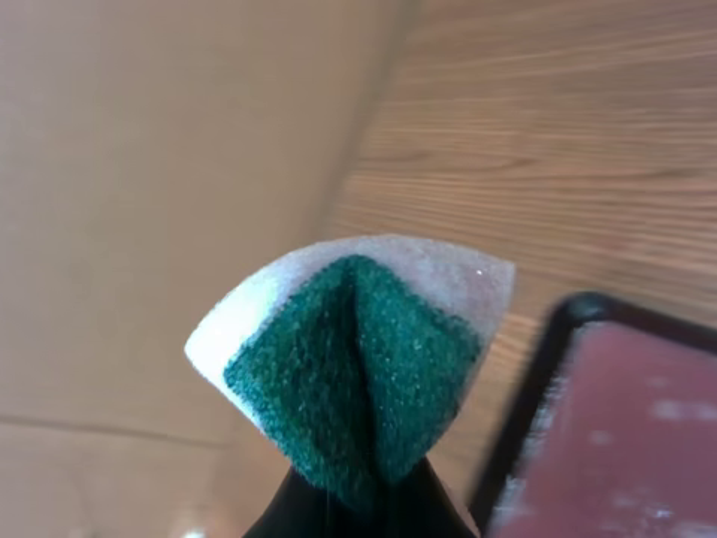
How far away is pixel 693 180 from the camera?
297 millimetres

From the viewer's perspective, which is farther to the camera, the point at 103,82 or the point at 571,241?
the point at 103,82

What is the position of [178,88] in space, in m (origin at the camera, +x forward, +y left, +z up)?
(0.429, 0.160, 0.160)

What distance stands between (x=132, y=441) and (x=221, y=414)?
0.088 meters

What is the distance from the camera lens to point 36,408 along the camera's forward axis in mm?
415

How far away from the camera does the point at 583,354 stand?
30.2cm

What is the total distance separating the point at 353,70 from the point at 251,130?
136 millimetres

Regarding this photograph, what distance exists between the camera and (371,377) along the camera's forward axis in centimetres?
7.2

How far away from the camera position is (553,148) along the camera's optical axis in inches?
14.72

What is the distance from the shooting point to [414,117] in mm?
498

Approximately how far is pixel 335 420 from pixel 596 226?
0.314 m

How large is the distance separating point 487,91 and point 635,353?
26.8 cm

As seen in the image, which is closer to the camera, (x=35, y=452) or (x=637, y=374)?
(x=637, y=374)

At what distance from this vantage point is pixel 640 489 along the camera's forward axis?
25.9 cm

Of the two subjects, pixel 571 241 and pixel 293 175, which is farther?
pixel 293 175

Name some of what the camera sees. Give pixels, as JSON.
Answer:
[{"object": "folded green-and-white sponge", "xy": [356, 359]}]

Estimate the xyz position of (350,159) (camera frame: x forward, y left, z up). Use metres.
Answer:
(0.544, 0.009, 0.123)

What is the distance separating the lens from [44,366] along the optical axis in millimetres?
412
